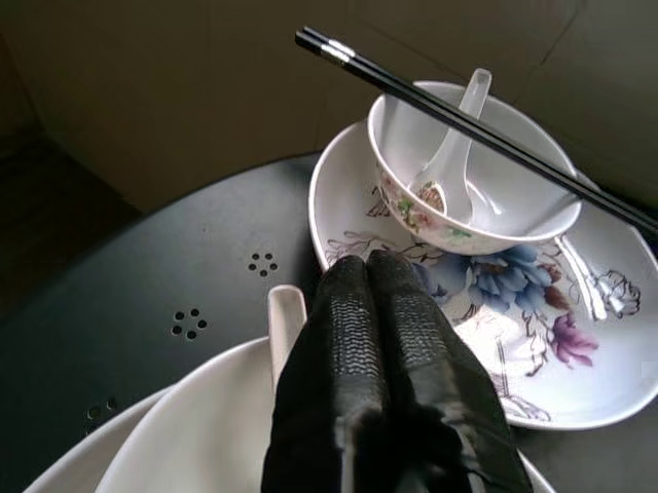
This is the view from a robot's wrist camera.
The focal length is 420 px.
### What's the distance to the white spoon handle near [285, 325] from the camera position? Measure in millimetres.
131 mm

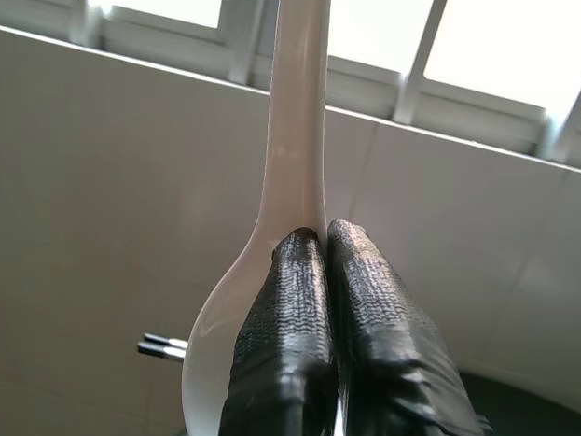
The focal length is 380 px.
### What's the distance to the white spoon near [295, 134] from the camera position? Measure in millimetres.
103 mm

